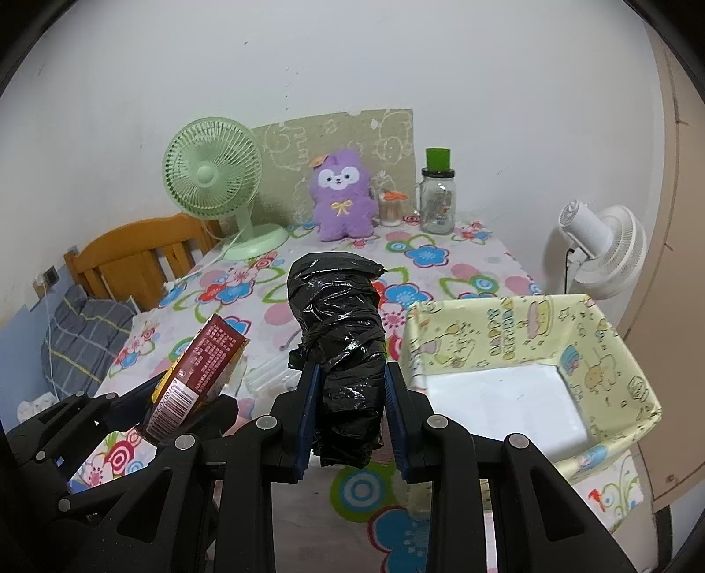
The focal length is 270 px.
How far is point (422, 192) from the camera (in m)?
0.54
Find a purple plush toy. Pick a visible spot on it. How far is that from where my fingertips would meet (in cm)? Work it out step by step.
Where the fingertips would meet: at (352, 377), depth ≈ 12.9 cm
Purple plush toy: at (339, 187), depth ≈ 55.1 cm
Forward = object depth - fingertip depth = 55.1 - 12.9 = 42.2 cm
Right of the fingertips ≈ -2.6 cm
Down from the fingertips ≈ -28.3 cm
Distance = √(forward² + right² + down²) = √(42.2² + (-2.6)² + (-28.3)²) = 50.9 cm
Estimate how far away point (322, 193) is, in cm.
56.4
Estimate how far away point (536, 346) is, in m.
0.23
